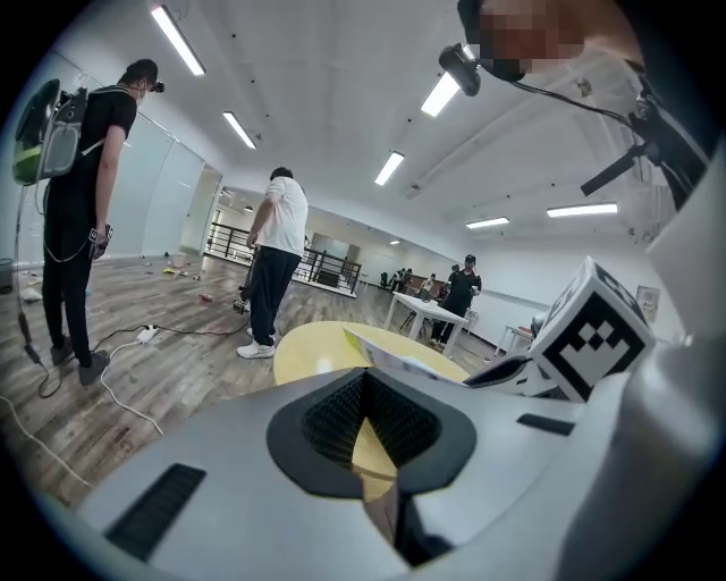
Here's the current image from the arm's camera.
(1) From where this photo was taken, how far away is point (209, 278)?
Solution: 241.7 centimeters
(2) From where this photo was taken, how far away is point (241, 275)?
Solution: 331.5 centimeters
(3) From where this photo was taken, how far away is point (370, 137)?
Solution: 293.3 centimeters
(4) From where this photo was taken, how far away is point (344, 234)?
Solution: 571.4 centimeters
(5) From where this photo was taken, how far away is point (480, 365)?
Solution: 253.3 centimeters
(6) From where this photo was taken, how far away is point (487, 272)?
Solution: 483.2 centimeters
